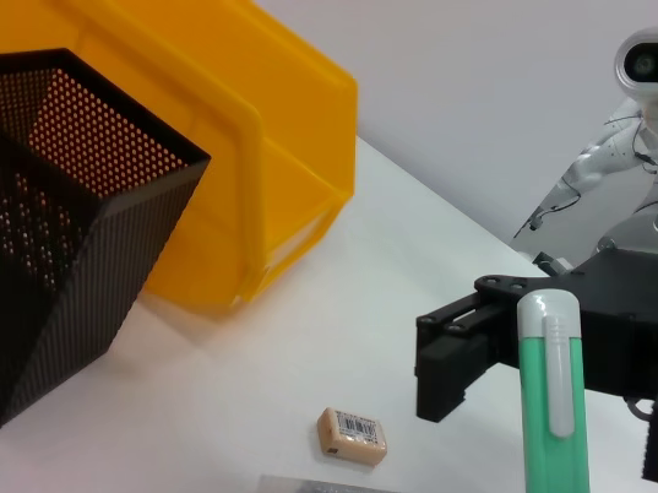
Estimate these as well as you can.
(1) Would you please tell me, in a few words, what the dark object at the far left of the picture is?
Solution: A black mesh container
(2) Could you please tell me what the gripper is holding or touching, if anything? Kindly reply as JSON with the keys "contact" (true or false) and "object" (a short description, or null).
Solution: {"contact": true, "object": "green pen-like object with a whitish cap and clip"}
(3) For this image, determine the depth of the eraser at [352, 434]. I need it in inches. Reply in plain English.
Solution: Looking through the camera, the eraser at [352, 434] is about 14.4 inches away.
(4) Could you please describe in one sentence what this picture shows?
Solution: A wrist-camera view shows a white tabletop with a yellow plastic bin, a black mesh container and a small beige block with a barcode, while a black gripper on the right holds a green pen-like object and part of a white robot arm is visible in the background.
